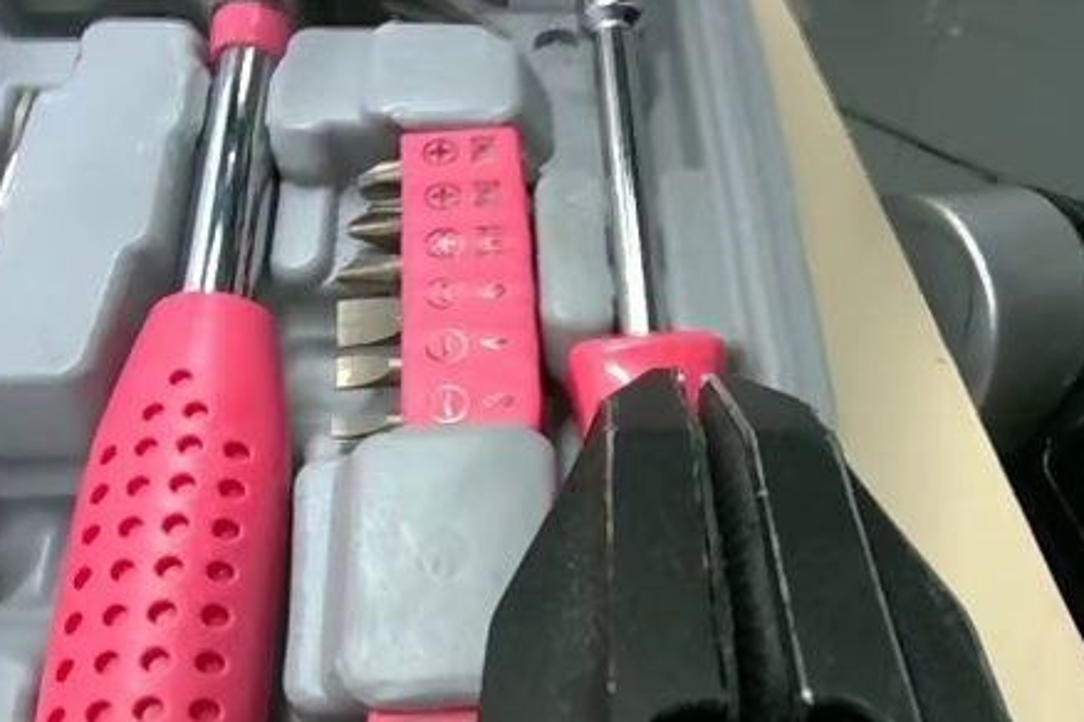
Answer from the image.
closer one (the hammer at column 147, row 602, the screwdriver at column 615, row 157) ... hammer
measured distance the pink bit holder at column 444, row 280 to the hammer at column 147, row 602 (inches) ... 2
